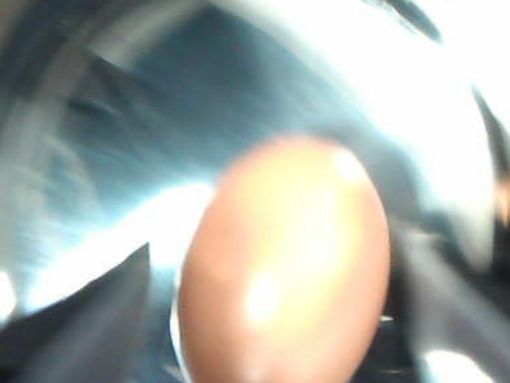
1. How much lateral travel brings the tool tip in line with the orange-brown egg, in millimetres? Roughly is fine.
For the orange-brown egg: 2 millimeters left.
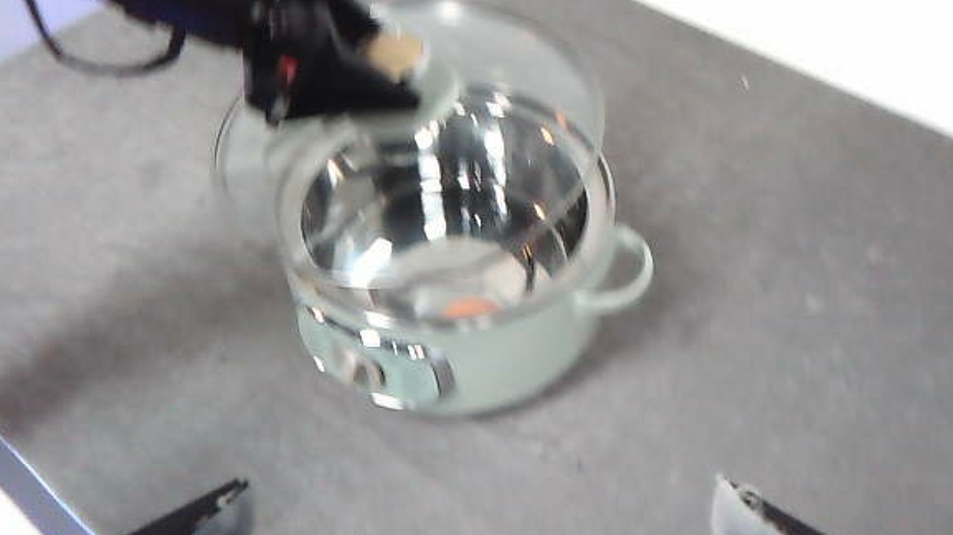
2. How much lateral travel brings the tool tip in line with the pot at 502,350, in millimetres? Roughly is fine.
For the pot at 502,350: 4 millimeters right.
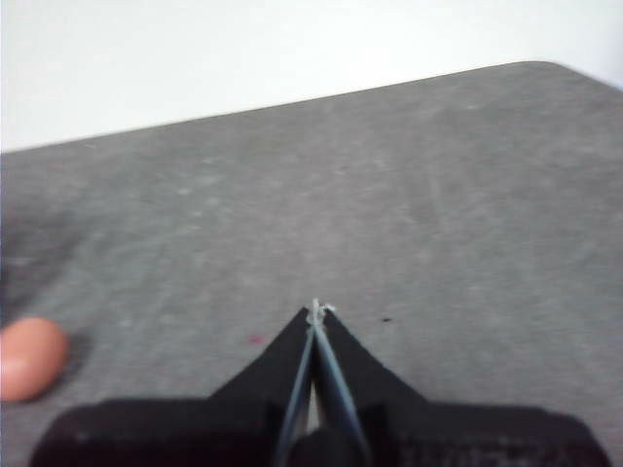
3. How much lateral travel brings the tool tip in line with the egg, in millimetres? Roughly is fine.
For the egg: 177 millimeters left.
